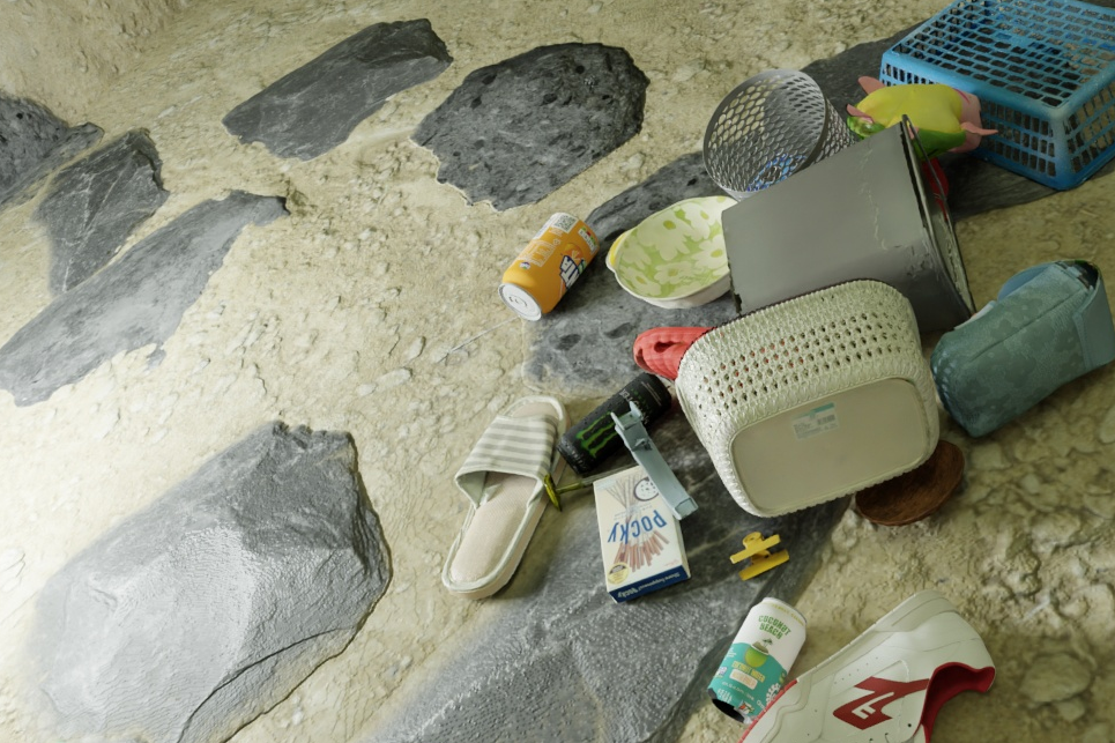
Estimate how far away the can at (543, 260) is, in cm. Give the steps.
Opposite edges: (586, 223), (512, 310)
Real size across the line of sight ≈ 15.4 cm
Size in pixels = √((586 - 512)² + (310 - 223)²) = 114 px
Focal length ≈ 1060 px
Distance from the camera = focal length × real size / size in pixels = 1060 × 15.4 / 114 = 143.2 cm
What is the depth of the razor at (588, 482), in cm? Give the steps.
Opposite edges: (544, 477), (629, 468)
Real size across the line of sight ≈ 9.3 cm
Size in pixels = √((629 - 544)² + (477 - 468)²) = 85 px
Distance from the camera = focal length × real size / size in pixels = 1060 × 9.3 / 85 = 116.0 cm
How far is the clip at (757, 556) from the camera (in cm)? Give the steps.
Opposite edges: (731, 562), (779, 537)
Real size across the line of sight ≈ 5.3 cm
Size in pixels = √((779 - 731)² + (562 - 537)²) = 54 px
Distance from the camera = focal length × real size / size in pixels = 1060 × 5.3 / 54 = 104.0 cm
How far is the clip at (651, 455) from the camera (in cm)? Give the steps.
Opposite edges: (624, 414), (686, 517)
Real size across the line of sight ≈ 12.3 cm
Size in pixels = √((686 - 624)² + (517 - 414)²) = 120 px
Distance from the camera = focal length × real size / size in pixels = 1060 × 12.3 / 120 = 108.7 cm
